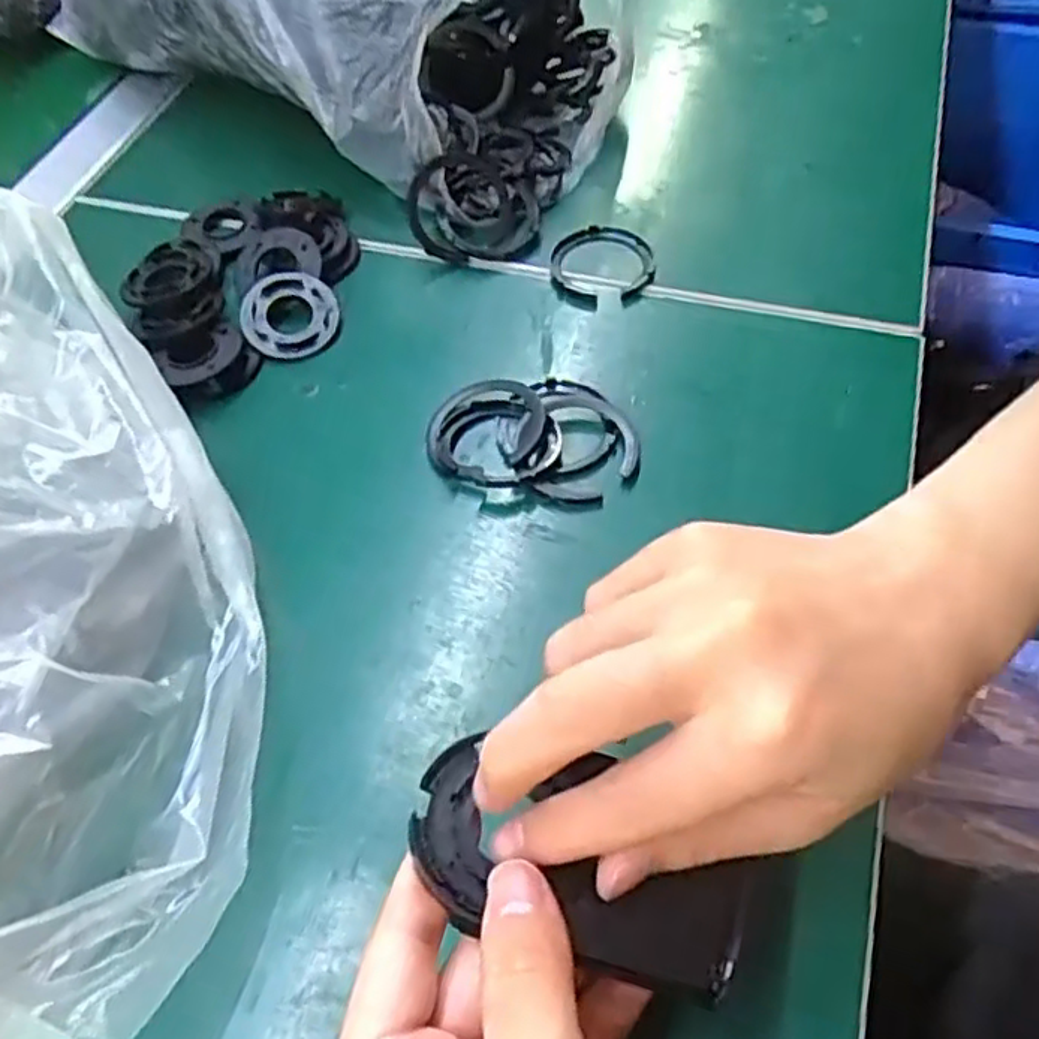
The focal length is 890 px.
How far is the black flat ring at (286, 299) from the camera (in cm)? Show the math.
Edge pixels: (238, 318), (341, 318)
Real size ≈ 4.8 cm
Size in the image = 341 - 238 = 103 px
Depth = focal length × real size / size in the image = 890 × 4.8 / 103 = 41.5 cm
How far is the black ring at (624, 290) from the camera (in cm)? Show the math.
Edge pixels: (549, 265), (655, 265)
Real size ≈ 5.2 cm
Size in the image = 655 - 549 = 106 px
Depth = focal length × real size / size in the image = 890 × 5.2 / 106 = 43.7 cm
